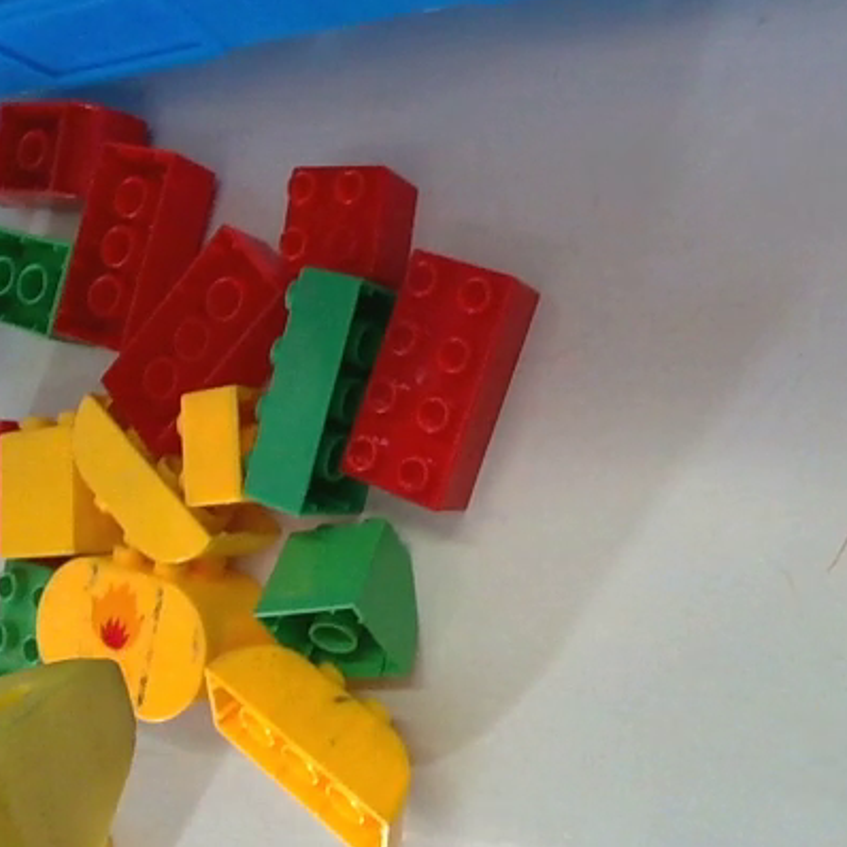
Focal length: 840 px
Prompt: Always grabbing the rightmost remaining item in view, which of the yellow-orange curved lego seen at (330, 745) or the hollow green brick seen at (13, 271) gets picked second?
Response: the hollow green brick

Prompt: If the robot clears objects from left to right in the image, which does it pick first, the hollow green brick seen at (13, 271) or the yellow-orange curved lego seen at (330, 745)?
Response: the hollow green brick

